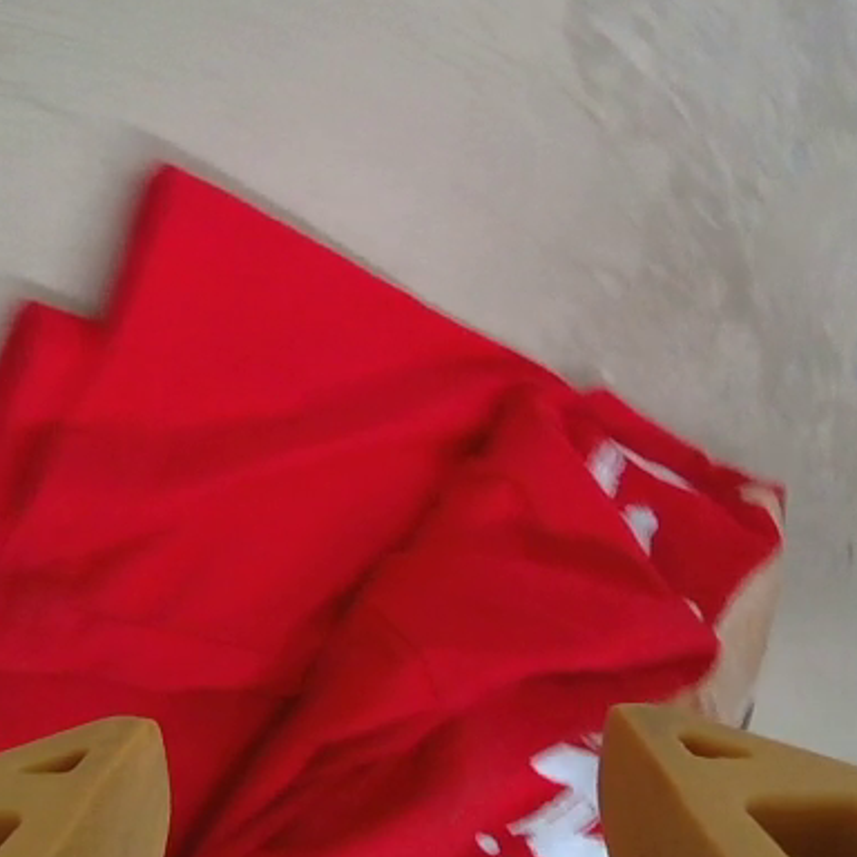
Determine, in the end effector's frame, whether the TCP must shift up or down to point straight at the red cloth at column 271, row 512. down
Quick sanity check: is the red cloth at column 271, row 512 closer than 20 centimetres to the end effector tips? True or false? true
